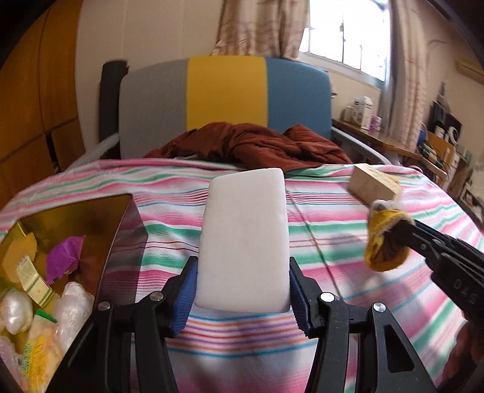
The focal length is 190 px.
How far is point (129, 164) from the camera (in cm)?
34.8
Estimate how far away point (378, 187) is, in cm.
24.6
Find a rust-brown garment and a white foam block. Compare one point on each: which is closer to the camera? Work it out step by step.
Rust-brown garment: pixel (254, 146), depth ≈ 30.1 cm
White foam block: pixel (244, 242), depth ≈ 10.7 cm
Comparison: 10.7 < 30.1
Closer to the camera: white foam block
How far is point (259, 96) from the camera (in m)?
0.751
